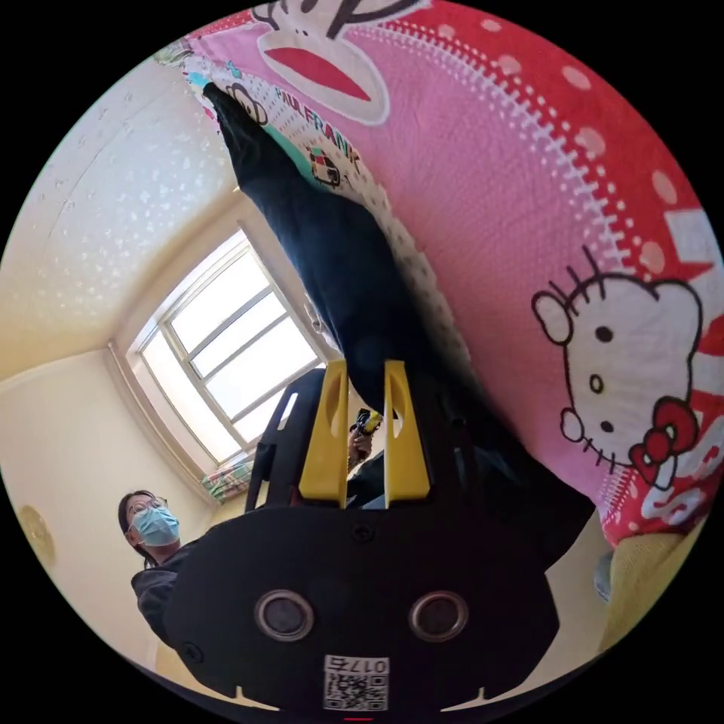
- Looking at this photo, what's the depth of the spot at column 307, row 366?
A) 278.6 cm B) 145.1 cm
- B) 145.1 cm
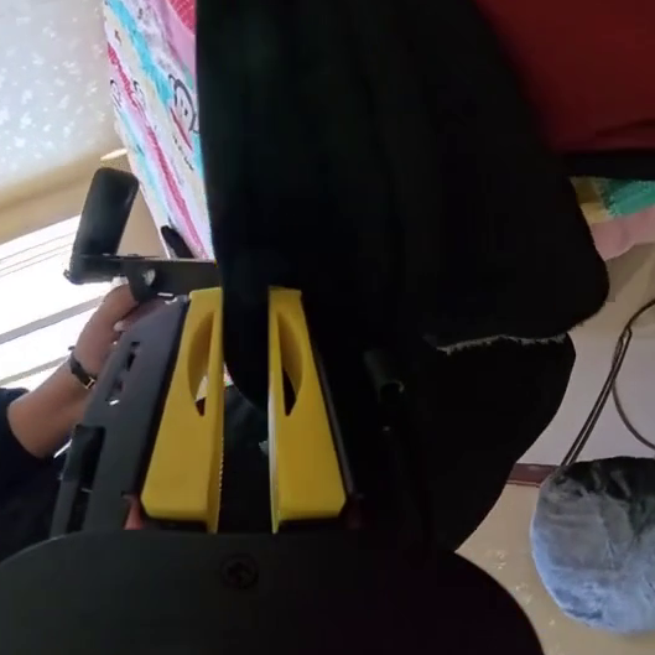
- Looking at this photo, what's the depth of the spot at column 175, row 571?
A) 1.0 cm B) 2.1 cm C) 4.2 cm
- C) 4.2 cm
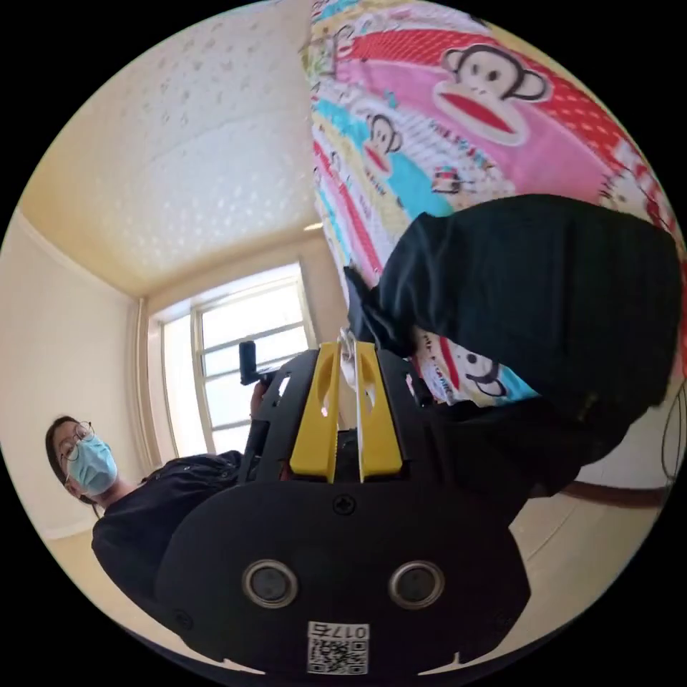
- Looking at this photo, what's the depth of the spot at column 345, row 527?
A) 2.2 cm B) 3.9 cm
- B) 3.9 cm
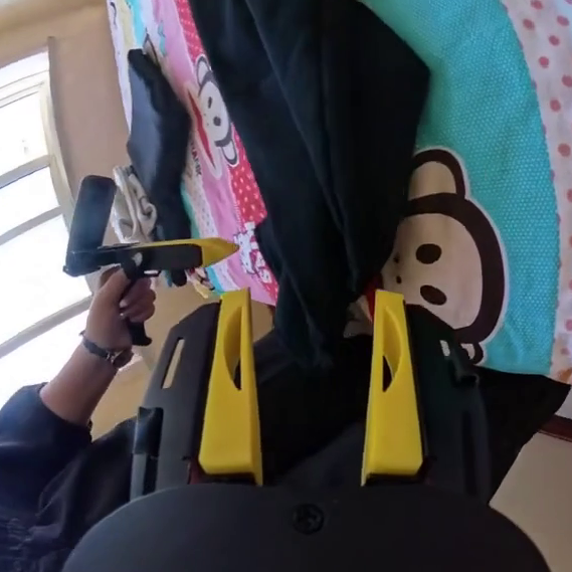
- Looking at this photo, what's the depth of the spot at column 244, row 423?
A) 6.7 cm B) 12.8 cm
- A) 6.7 cm
